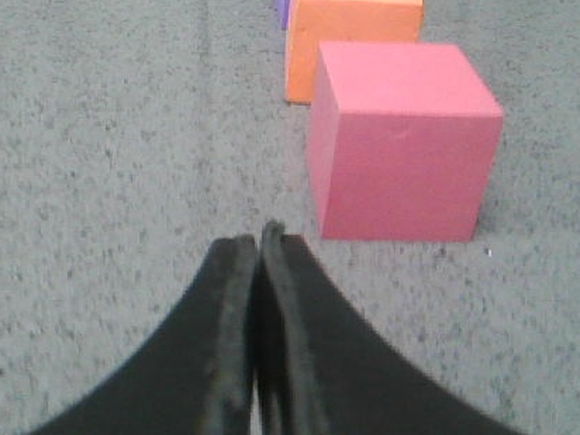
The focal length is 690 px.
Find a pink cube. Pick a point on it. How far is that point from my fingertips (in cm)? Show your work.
Where the fingertips would meet: pixel (253, 322), depth ~ 11.6 cm
Pink cube: pixel (406, 118), depth ~ 24.4 cm
Forward = object depth - fingertip depth = 24.4 - 11.6 = 12.8 cm
Right of the fingertips ~ 5.3 cm
Down from the fingertips ~ -3.5 cm
Straight-line distance = sqrt(forward**2 + right**2 + down**2) = sqrt(12.8**2 + 5.3**2 + (-3.5)**2) = 14.3 cm
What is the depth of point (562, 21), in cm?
47.9
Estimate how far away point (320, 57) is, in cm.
28.6
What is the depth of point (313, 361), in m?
0.08
